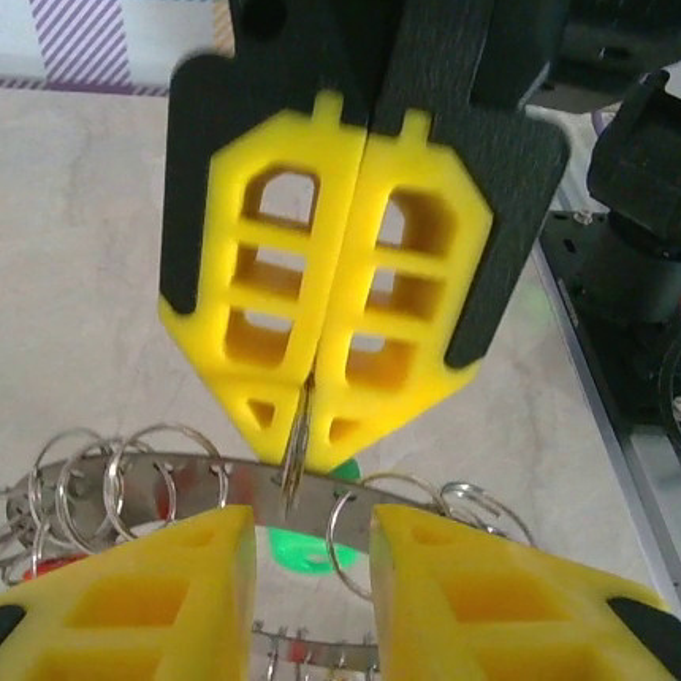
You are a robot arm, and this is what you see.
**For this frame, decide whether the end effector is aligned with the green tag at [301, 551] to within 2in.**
yep

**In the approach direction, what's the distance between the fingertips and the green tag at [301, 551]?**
Around 16mm forward.

